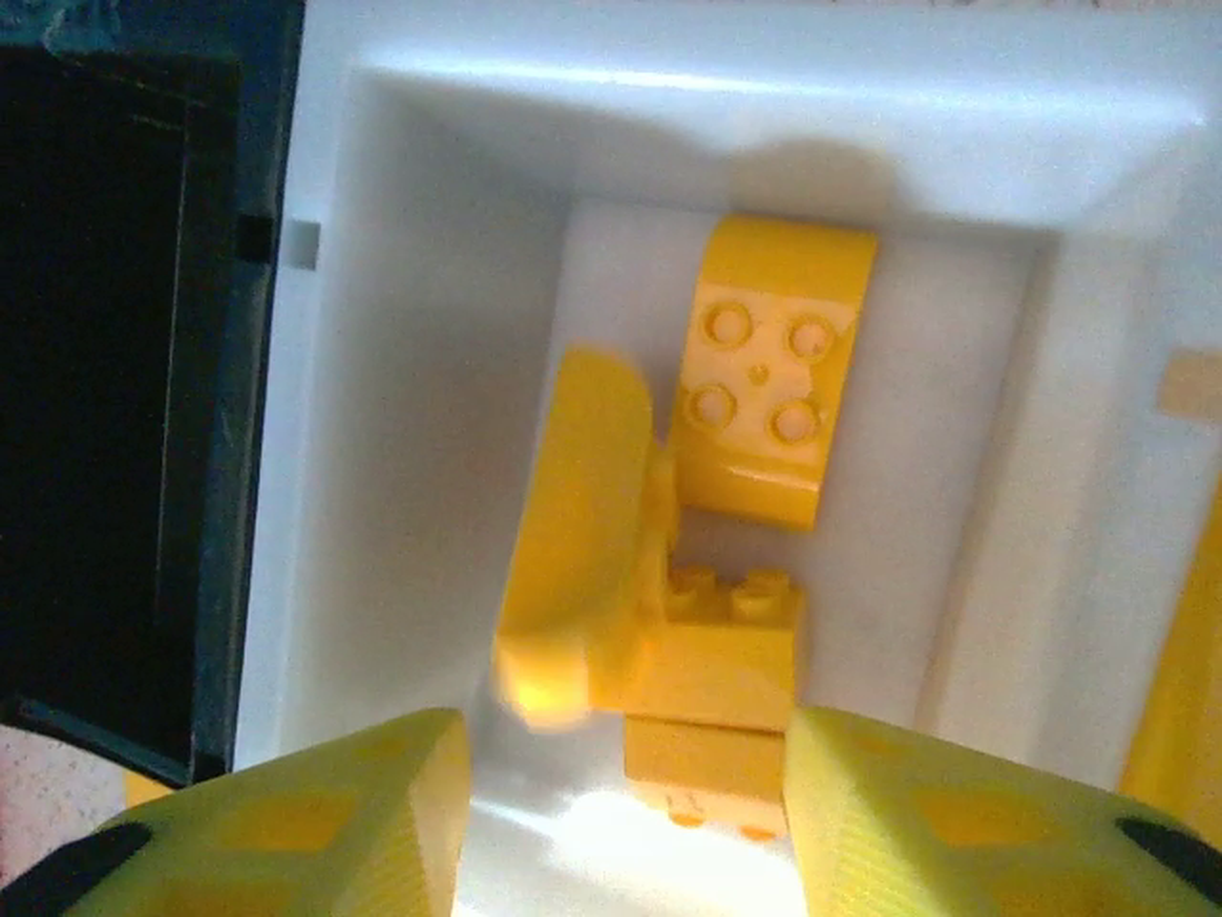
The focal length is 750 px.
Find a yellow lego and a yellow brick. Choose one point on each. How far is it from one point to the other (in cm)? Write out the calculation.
Yellow lego: at (778, 297), depth: about 14.1 cm
Yellow brick: at (694, 772), depth: about 14.7 cm
Difference across the image: about 9.4 cm
Depth difference = 14.7 - 14.1 = 0.6 cm
Straight-line distance = sqrt(difference across the image^2 + depth difference^2) = sqrt(9.4^2 + 0.6^2) = 9.4 cm
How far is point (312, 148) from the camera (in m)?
0.106
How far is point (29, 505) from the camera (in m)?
0.195
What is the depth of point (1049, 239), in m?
0.129
